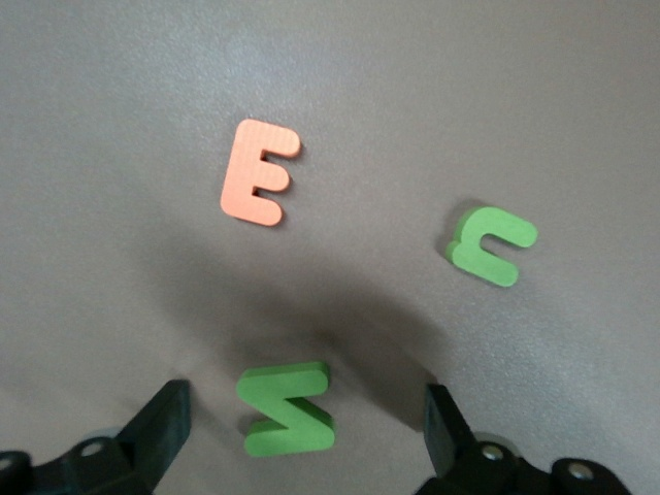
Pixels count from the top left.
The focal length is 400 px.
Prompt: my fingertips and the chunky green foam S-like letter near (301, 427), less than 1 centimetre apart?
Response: No

